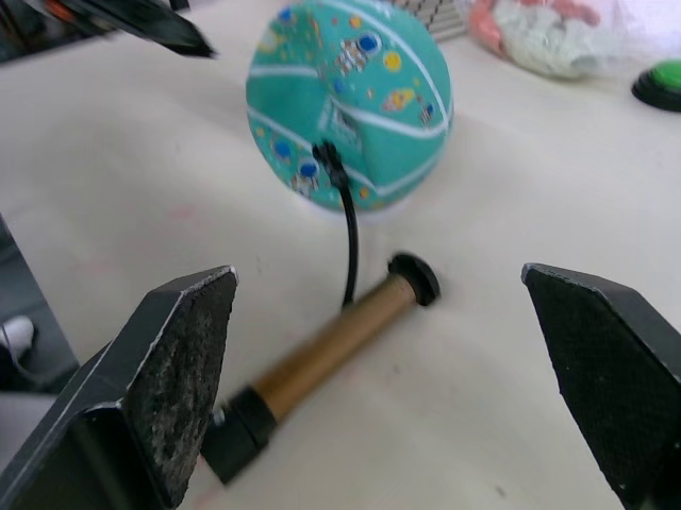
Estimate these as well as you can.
Measured in 3D, the distance from pixel (382, 206) to the small black fitting at (329, 162) is 5.9 cm.
The estimated depth of pixel (382, 206) from the camera is 34.6 cm.
Pixel (205, 414) and pixel (272, 92) are 30.8 cm apart.
